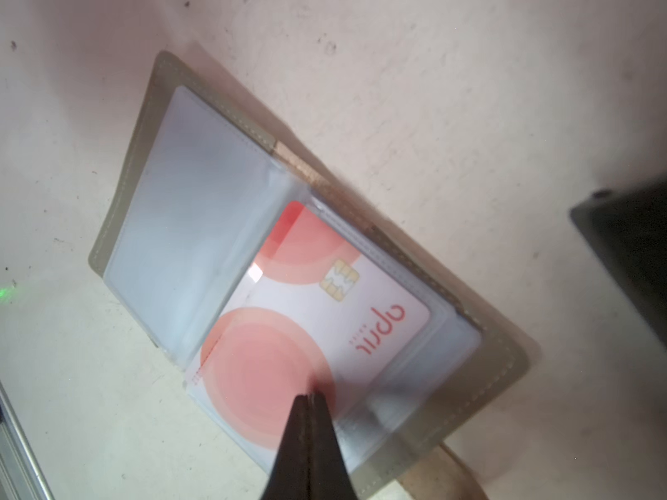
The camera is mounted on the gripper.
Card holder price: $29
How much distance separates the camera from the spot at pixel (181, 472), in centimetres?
approx. 13.9 cm
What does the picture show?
It shows an open card holder with a red and white chip card in a clear sleeve, lying on a pale surface.
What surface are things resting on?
A pale, speckled, worn surface.
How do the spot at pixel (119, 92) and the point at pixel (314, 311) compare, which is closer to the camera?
the point at pixel (314, 311)
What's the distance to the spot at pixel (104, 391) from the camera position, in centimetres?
approx. 15.1 cm
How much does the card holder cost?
The card holder costs $29.
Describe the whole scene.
An open card holder with clear plastic sleeves and a grey-brown stitched border lies on a pale, speckled surface. A white and red card with a chip sits in one of the sleeves. A dark pointed gripper finger reaches in from the bottom, and a dark object is partly visible at the right edge.
